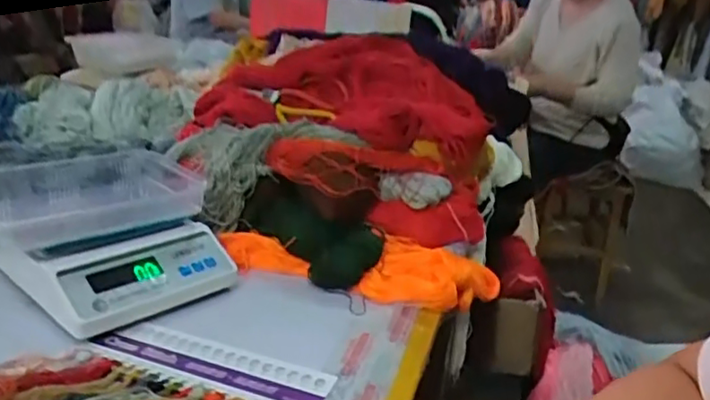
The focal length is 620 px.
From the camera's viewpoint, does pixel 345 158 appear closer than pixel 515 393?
Yes

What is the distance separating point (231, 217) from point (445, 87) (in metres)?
0.332

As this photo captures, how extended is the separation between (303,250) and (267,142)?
16.2cm

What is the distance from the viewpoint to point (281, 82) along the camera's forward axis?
35.49 inches

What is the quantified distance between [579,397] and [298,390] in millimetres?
970

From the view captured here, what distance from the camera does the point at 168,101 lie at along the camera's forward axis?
1.138m

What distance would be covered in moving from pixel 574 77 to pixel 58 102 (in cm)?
131.8

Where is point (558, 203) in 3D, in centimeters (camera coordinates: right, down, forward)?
(61.6, 1.0, 186.5)

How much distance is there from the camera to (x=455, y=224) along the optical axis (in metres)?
0.798

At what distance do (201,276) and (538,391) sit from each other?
92.3cm

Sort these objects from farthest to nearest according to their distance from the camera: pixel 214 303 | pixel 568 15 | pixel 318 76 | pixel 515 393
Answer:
pixel 568 15 > pixel 515 393 > pixel 318 76 > pixel 214 303

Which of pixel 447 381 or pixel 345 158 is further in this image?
pixel 447 381

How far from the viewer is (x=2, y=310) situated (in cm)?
65.0

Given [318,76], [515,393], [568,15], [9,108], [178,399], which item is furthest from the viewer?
[568,15]

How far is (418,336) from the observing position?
65.3 cm

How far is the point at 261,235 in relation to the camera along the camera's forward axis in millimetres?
772

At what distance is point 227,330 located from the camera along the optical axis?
2.039 feet

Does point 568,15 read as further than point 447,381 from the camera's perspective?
Yes

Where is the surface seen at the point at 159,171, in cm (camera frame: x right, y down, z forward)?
(-25.9, -3.7, 81.2)

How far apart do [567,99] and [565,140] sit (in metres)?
0.123

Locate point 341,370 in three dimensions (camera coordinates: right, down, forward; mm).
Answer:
(-13, 162, 585)

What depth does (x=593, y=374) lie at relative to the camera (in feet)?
4.373

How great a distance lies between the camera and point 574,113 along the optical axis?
5.518ft
